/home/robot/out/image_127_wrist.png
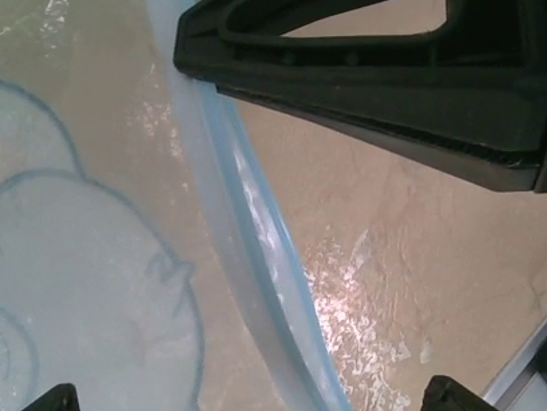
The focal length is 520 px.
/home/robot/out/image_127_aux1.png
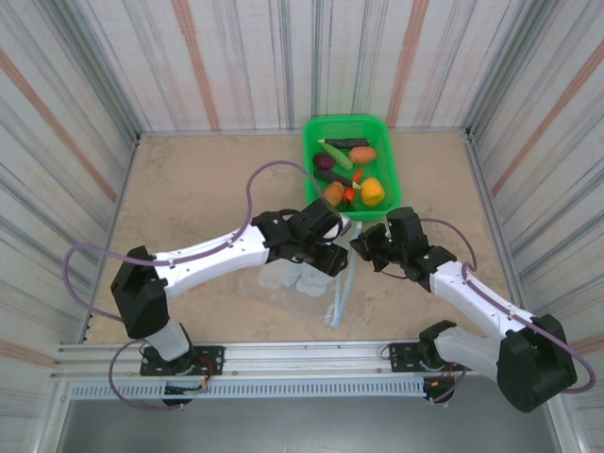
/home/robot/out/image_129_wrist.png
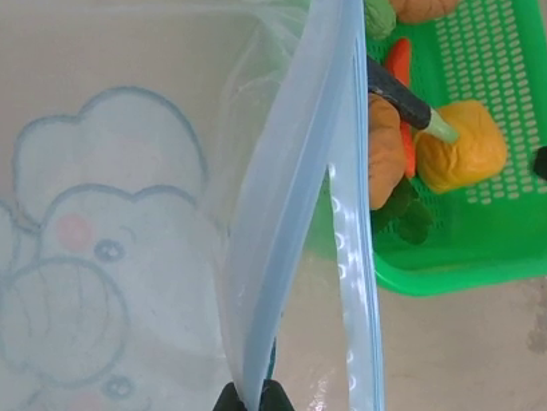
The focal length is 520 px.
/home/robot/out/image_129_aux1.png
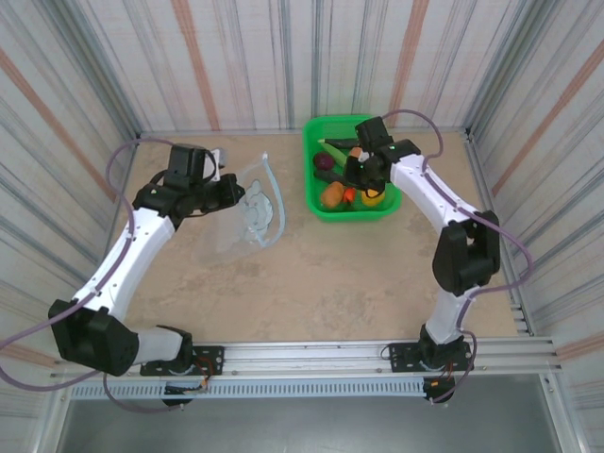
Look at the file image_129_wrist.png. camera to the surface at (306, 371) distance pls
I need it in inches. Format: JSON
{"value_in": 14.7}
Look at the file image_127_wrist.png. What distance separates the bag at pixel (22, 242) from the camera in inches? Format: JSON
{"value_in": 8.4}
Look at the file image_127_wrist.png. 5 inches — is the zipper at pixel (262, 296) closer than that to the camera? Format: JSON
{"value": false}
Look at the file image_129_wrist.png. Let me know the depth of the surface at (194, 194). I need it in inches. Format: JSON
{"value_in": 13.7}
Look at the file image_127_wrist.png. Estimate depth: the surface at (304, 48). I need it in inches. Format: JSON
{"value_in": 4.1}
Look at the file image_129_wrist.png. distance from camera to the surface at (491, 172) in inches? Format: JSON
{"value_in": 17.4}
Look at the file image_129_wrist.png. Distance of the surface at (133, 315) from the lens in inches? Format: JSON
{"value_in": 12.2}
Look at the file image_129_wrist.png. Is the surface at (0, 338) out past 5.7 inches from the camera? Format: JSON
{"value": true}
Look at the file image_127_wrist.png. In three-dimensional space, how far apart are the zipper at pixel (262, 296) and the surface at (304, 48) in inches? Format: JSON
{"value_in": 6.2}
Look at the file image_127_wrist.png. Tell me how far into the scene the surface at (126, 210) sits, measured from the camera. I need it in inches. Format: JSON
{"value_in": 9.0}
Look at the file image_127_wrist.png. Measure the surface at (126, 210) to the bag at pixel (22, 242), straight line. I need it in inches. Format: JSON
{"value_in": 1.8}
